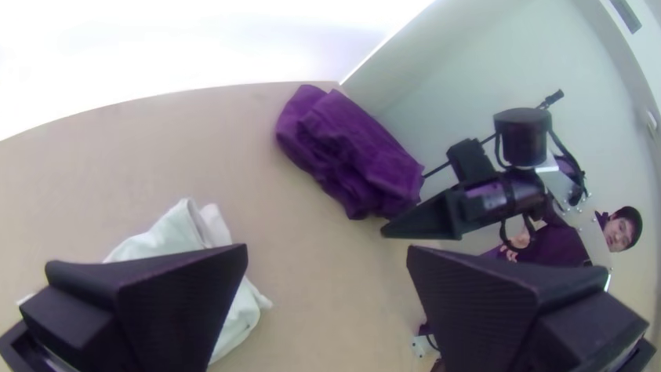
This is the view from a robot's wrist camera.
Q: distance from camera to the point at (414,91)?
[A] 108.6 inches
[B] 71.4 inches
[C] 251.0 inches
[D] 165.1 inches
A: [B] 71.4 inches
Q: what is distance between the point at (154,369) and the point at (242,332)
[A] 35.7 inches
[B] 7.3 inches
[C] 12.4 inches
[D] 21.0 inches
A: [C] 12.4 inches
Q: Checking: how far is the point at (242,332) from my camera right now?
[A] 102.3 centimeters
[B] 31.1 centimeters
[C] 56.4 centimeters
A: [B] 31.1 centimeters
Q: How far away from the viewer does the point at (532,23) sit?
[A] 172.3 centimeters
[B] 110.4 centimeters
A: [B] 110.4 centimeters
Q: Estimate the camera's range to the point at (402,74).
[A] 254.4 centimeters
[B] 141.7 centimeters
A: [B] 141.7 centimeters
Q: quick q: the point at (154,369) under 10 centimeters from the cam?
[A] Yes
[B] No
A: [A] Yes
